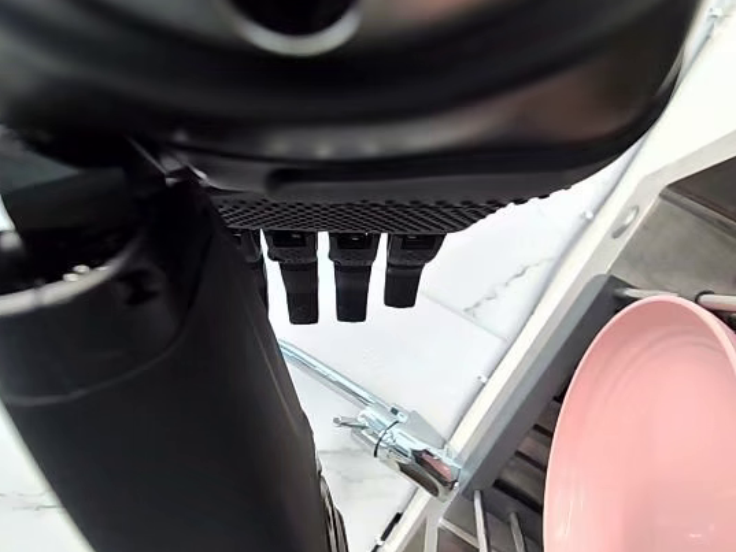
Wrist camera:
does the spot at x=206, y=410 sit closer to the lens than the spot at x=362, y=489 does yes
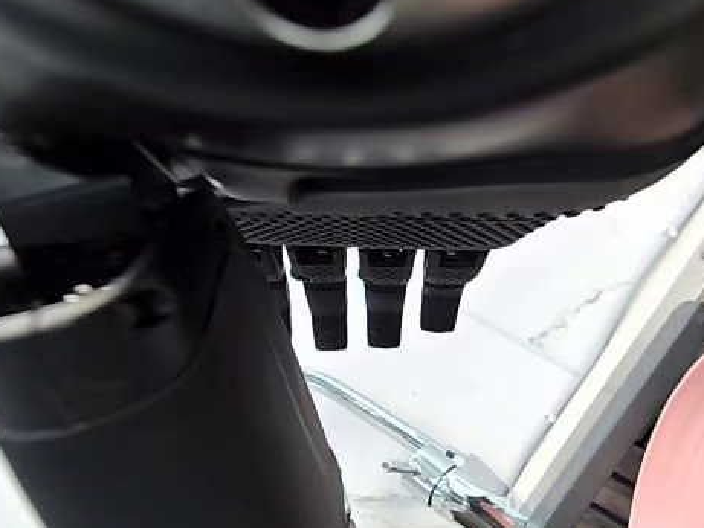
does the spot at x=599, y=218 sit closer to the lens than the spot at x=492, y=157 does no
